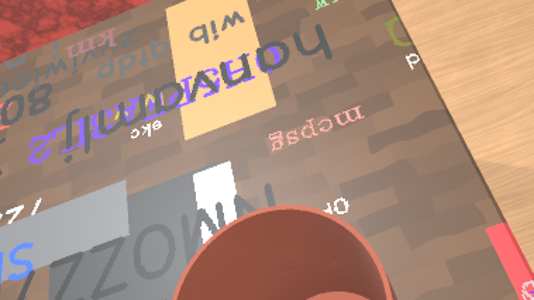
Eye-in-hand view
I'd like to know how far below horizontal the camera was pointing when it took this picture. roughly 54 deg
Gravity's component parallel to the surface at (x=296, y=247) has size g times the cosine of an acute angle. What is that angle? roughly 1 deg
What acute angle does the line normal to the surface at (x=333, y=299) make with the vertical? roughly 0 deg
